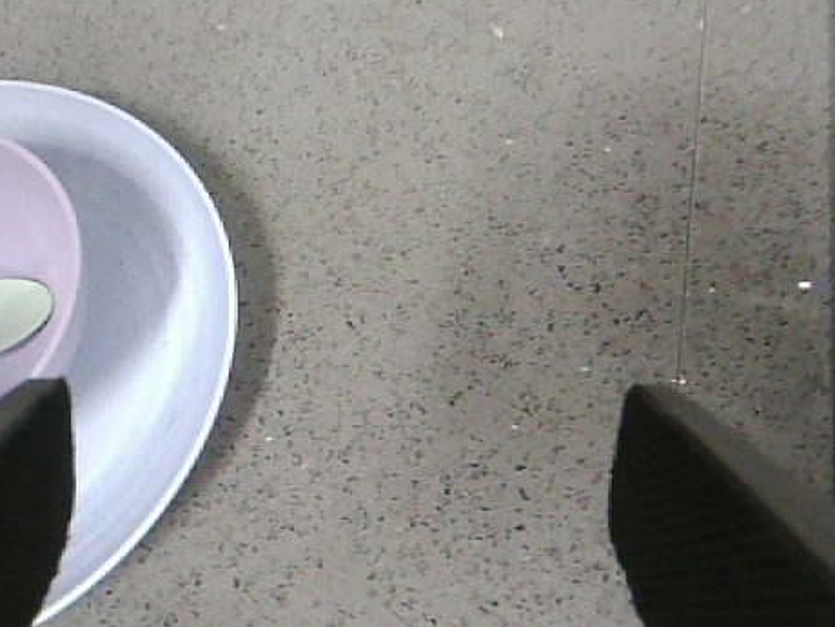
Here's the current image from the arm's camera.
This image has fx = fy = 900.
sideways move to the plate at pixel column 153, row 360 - left: 2.8 in
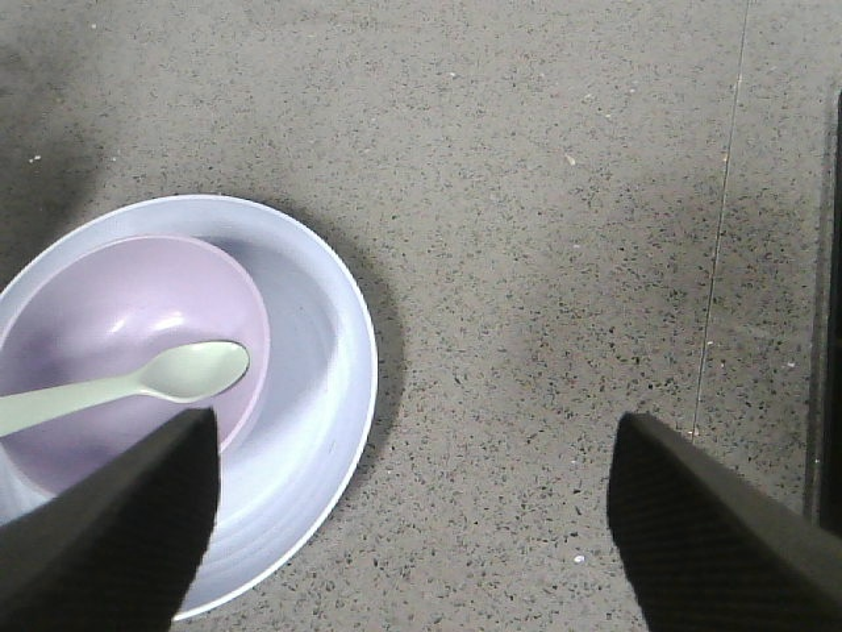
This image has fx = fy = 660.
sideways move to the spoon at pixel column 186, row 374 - left: 4.7 in
